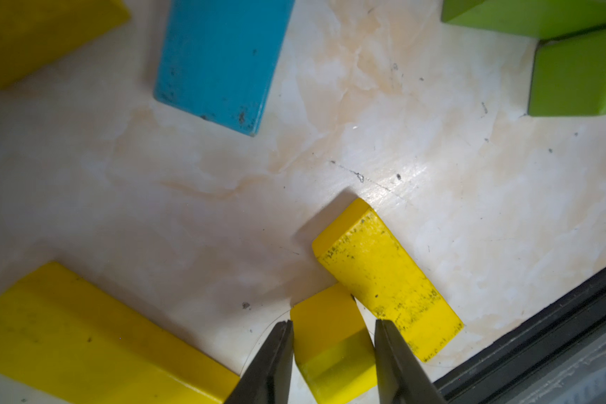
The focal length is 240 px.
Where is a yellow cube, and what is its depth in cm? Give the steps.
Pixel: (358, 250)
Opposite edges: (365, 306), (412, 260)
Apparent size = √((412 - 365)² + (306 - 260)²) = 66 px
True size ≈ 2.9 cm
Distance = focal length · true size / apparent size = 240 · 2.9 / 66 = 10.5 cm
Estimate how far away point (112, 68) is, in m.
0.074
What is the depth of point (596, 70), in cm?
9.0
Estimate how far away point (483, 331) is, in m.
0.157
